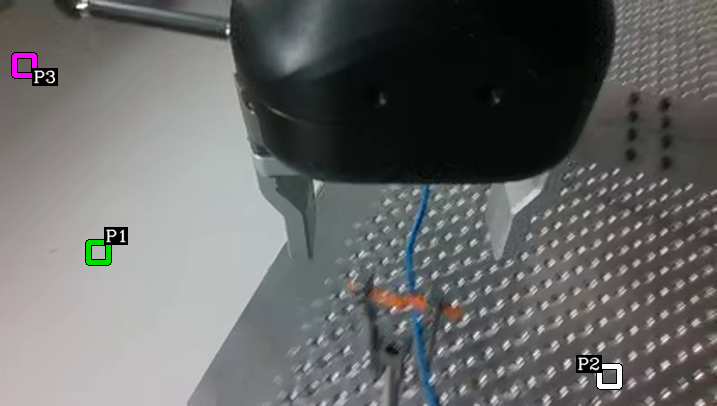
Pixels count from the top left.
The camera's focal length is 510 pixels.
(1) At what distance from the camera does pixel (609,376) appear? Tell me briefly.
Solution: Maybe 13.1 in.
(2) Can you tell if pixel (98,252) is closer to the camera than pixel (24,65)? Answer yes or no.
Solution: Yes.
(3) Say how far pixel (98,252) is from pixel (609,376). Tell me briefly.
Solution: They're about 15.3 in apart.
